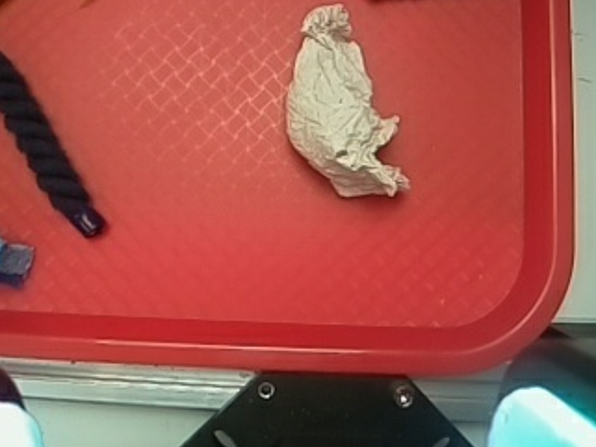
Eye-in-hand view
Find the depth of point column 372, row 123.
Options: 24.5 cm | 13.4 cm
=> 24.5 cm
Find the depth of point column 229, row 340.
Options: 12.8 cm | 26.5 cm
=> 26.5 cm
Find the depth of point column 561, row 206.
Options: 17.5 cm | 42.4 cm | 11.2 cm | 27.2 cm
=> 27.2 cm
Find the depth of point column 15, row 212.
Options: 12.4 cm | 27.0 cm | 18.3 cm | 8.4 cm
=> 27.0 cm
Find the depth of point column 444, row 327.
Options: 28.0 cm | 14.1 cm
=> 28.0 cm
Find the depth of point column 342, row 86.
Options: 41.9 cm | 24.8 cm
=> 24.8 cm
